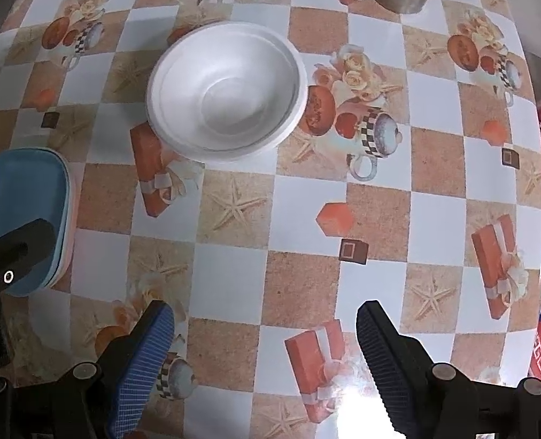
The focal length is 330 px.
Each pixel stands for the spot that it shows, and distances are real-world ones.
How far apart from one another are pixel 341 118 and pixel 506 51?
0.846 ft

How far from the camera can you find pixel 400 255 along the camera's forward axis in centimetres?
27.9

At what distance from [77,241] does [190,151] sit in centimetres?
15.2

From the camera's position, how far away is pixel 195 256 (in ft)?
0.922

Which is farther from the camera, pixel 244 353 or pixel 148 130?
pixel 148 130

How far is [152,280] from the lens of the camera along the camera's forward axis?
0.916ft

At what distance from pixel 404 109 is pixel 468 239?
0.142 m

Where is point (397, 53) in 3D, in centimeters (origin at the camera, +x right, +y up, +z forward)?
(13.6, 17.6, 29.9)

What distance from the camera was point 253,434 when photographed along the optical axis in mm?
264

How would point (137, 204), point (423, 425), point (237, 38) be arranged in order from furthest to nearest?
point (137, 204) → point (237, 38) → point (423, 425)

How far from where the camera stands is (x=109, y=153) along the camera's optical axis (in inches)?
11.44

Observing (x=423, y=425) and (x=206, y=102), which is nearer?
(x=423, y=425)

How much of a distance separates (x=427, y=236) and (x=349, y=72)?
0.175m

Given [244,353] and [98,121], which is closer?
[244,353]

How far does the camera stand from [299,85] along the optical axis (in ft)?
0.797

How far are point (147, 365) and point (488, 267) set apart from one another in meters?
0.313

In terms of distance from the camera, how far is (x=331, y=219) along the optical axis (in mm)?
283

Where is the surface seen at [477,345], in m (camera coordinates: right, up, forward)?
(0.207, -0.125, 0.264)

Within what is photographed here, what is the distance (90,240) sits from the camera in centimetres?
28.2

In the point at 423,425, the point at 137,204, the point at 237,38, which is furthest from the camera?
the point at 137,204

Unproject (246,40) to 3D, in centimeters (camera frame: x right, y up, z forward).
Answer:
(-2.1, 15.8, 26.0)

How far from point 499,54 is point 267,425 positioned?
1.591 feet

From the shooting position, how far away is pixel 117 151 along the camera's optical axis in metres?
0.291
